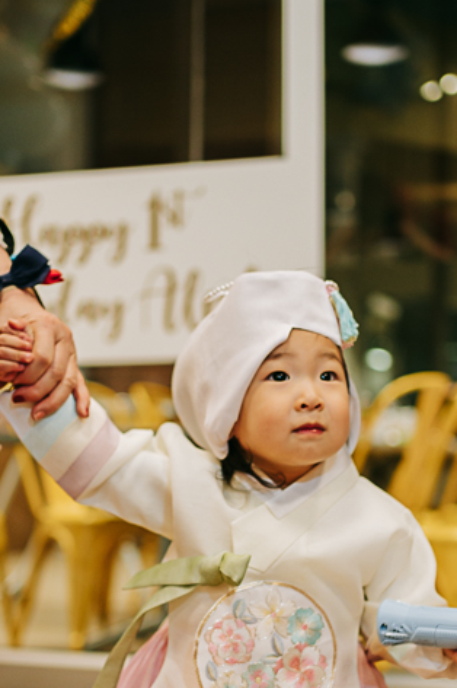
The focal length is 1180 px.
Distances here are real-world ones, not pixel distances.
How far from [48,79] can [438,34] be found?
2.18m

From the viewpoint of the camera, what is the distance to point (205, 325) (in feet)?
3.95

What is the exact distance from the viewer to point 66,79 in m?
4.10

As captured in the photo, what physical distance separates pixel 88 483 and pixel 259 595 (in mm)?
198

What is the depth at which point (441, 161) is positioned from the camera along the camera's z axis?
561 cm

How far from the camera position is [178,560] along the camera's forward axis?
3.71ft

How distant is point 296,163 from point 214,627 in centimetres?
175

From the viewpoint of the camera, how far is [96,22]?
14.9ft

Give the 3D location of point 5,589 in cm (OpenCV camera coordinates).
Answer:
(-65, 72, 345)

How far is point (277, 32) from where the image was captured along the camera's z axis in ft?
14.5

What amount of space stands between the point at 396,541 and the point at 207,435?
0.21m

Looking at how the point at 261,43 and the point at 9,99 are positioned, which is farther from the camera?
the point at 261,43

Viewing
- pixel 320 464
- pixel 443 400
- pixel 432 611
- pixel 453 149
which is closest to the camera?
pixel 432 611

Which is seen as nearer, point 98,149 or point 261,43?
point 98,149

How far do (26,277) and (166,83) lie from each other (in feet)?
13.8

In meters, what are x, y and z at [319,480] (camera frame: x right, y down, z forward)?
(0.09, 0.13, 1.16)

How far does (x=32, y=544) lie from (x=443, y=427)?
1.24 metres

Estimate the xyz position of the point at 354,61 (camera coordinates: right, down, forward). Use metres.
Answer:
(0.58, -1.29, 5.57)

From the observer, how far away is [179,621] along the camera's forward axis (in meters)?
1.13

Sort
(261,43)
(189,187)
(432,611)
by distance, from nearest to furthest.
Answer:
(432,611) → (189,187) → (261,43)

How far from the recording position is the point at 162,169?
9.52ft

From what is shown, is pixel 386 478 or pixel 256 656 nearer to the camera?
pixel 256 656

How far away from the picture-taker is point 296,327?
1.15 metres
